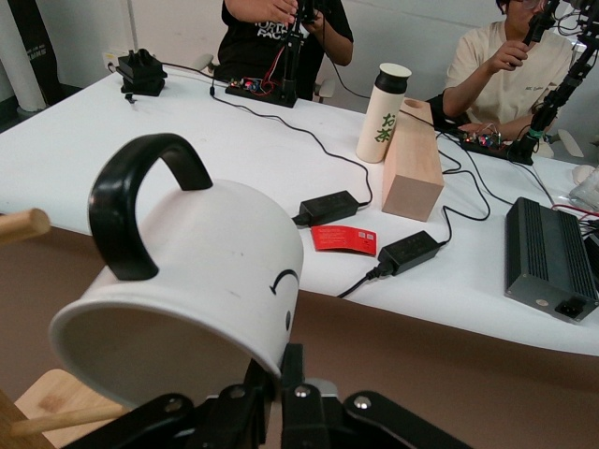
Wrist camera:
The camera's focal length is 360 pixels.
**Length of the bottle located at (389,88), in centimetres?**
21.6

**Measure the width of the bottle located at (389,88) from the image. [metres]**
0.066

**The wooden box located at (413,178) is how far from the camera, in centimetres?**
67.3

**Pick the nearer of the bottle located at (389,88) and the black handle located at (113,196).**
black handle

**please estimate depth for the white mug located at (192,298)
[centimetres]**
11.2

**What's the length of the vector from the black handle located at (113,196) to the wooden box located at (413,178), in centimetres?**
63.3

